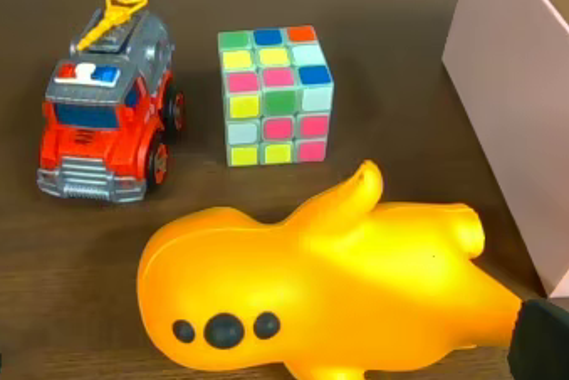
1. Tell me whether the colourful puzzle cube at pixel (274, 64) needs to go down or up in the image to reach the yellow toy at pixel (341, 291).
down
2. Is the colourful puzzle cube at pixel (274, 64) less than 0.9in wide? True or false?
false
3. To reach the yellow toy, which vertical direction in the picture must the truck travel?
down
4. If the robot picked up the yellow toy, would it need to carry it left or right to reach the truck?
left
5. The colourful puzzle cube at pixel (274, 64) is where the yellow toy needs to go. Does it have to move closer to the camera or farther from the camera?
farther
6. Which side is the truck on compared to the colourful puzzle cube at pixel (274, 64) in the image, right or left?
left
